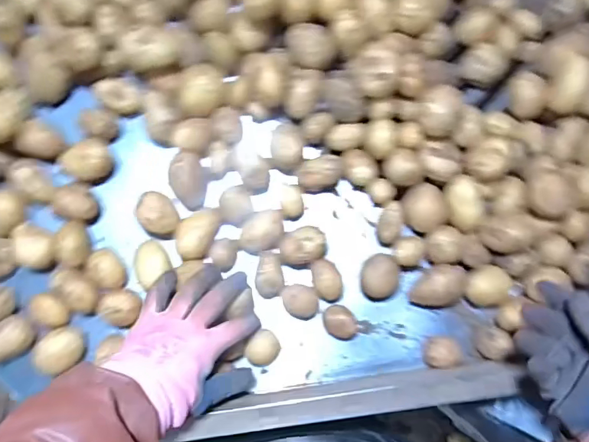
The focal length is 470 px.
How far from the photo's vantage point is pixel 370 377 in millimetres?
519

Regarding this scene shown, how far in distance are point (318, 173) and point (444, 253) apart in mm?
159

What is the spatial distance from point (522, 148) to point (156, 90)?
412 millimetres

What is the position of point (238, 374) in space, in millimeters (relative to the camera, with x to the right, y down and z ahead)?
(-56, 153, 456)

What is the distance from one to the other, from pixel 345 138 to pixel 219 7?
0.205 metres

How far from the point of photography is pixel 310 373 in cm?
51.4

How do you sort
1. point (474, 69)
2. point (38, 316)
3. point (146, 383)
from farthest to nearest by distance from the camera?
point (474, 69) → point (38, 316) → point (146, 383)

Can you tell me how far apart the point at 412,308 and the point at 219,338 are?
227mm

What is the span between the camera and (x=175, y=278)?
19.11 inches

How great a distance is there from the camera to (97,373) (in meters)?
0.370

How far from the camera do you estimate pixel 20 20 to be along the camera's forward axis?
52.2cm

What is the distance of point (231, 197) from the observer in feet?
1.728

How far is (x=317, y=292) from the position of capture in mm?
524

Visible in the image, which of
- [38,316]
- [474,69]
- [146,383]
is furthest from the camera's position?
[474,69]

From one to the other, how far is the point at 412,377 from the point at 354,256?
5.77 inches

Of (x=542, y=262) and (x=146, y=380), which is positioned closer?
(x=146, y=380)

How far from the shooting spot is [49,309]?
48.9 cm

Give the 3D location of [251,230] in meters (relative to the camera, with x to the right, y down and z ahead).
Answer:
(-0.047, 0.011, 0.507)

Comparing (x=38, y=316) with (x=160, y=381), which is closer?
(x=160, y=381)

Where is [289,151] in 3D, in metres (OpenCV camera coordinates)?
(-0.005, -0.074, 0.502)

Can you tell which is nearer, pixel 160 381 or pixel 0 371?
pixel 160 381

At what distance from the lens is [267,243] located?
0.505 meters

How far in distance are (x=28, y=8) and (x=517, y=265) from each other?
609 mm
